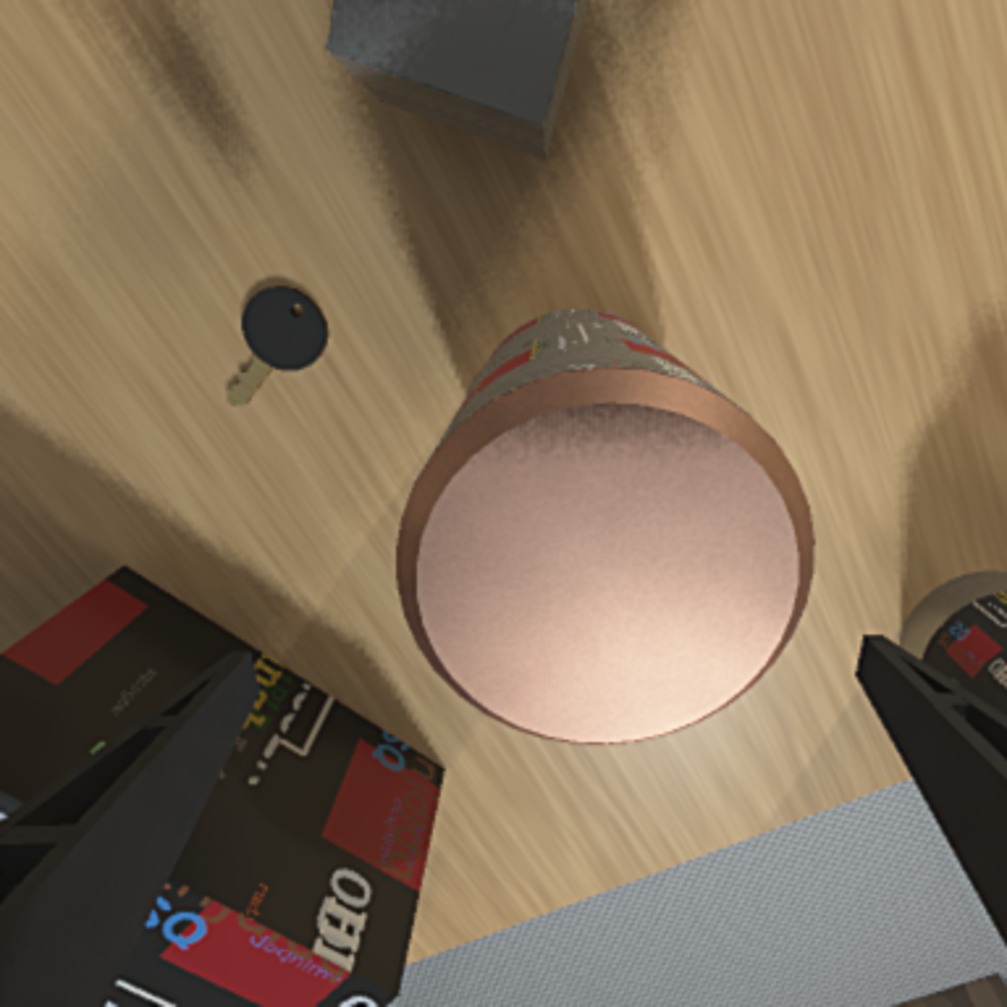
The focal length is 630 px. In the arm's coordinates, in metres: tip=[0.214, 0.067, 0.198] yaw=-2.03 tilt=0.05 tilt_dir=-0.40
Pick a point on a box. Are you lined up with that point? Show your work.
Box: pixel (266, 843)
Where the gripper would land: (554, 467)
Error right in the image: about -0.088 m
Error up in the image: about -0.095 m
Image right, in the arm's axes = (cos(yaw), sin(yaw)) = (cos(-2.03), sin(-2.03)) = (-0.443, -0.896)
Image up, in the arm's axes = (-sin(yaw), cos(yaw)) = (0.896, -0.443)
Move = error right * image right + error up * image up = -0.088 * (-0.443, -0.896) + (-0.095) * (0.896, -0.443) = (-0.046, 0.121) m
Target = tip + move = (0.214, 0.067) + (-0.046, 0.121) = (0.168, 0.188) m
Length of the move = sqrt((-0.046)^2 + 0.121^2) = 0.129 m
Lined up (within 0.02 m)? 0.129 >= 0.02, so no
